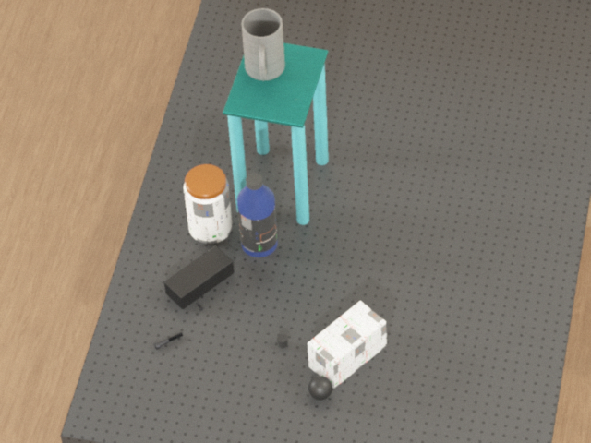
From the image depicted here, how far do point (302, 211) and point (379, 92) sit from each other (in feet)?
1.184

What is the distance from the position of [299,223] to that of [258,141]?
194 millimetres

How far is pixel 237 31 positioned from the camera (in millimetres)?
4245

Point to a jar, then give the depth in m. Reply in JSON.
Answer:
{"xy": [208, 204], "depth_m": 3.816}

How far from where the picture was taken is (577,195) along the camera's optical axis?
3953 millimetres

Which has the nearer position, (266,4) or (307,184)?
(307,184)

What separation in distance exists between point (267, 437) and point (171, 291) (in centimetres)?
34.7

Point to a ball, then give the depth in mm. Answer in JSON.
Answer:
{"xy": [319, 388], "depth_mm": 3661}

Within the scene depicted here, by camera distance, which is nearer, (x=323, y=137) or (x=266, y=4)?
(x=323, y=137)

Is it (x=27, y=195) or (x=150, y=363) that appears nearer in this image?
(x=150, y=363)

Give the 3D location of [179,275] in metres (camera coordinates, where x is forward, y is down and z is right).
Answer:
(3.824, 0.099, -0.211)

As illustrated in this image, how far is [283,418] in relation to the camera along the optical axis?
3672 mm

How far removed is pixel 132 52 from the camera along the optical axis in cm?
524.6

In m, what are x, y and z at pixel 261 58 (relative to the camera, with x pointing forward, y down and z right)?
(3.677, -0.286, -0.059)

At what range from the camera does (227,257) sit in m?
3.845

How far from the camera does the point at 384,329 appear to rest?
3.714m

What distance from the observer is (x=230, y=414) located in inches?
144.90

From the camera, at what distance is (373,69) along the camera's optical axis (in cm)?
416.8

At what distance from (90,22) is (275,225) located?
1618 millimetres
